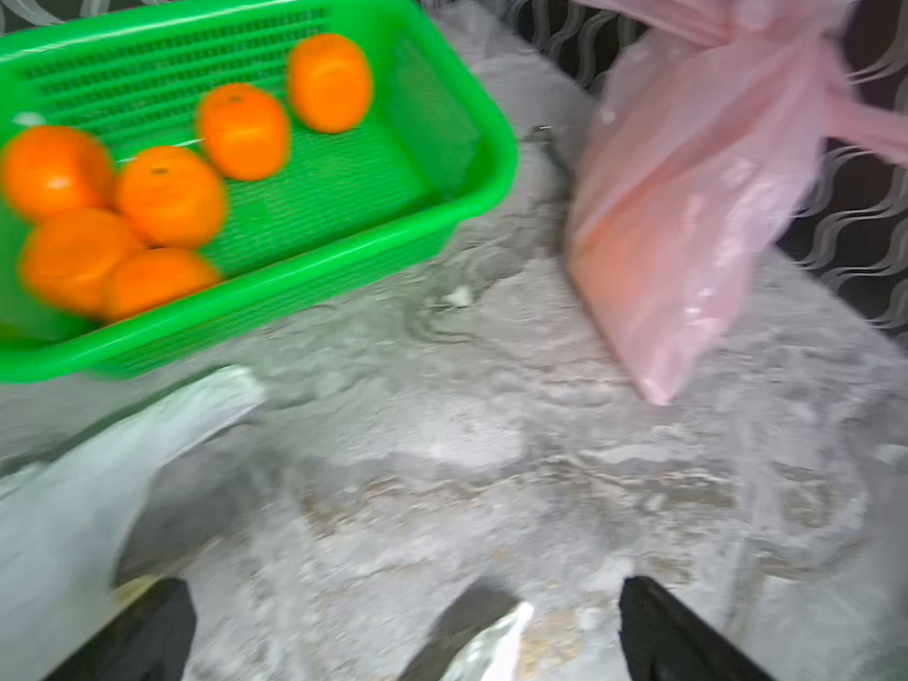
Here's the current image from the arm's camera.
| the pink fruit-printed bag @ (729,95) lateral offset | Right 197 mm |
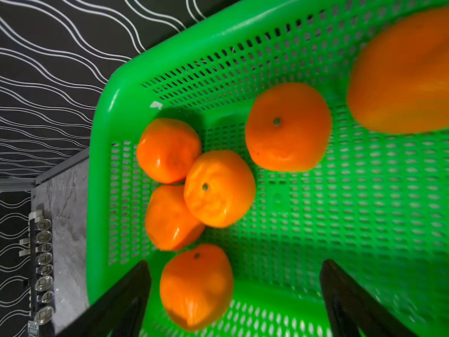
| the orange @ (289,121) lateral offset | Right 38 mm |
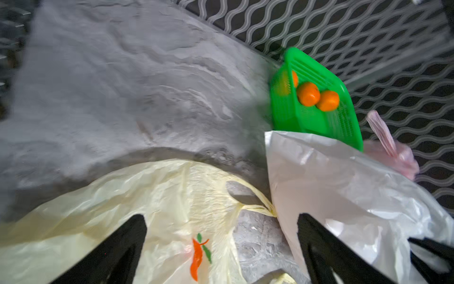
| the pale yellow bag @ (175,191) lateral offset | Left 76 mm |
